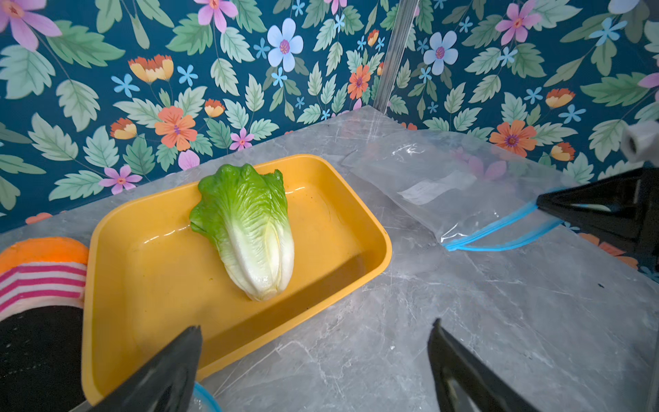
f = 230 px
**Which way in the image, up or down, should the robot move the cabbage to put it at the yellow tray at <161, 286>?**
down

**As seen in the picture, which way should the gripper move horizontally to close the gap between itself and the cabbage?**
left

**Would the gripper's fingertips be short of the yellow tray at <161, 286> after a 30 centimeters push forward? (Y/N)**
N.

**Say right or left: which way should the yellow tray at <161, 286> move to be centred horizontally in this photo?**
right

**Will moving the gripper forward by 30 centimeters undershoot the cabbage at the fingertips? (Y/N)**
N.

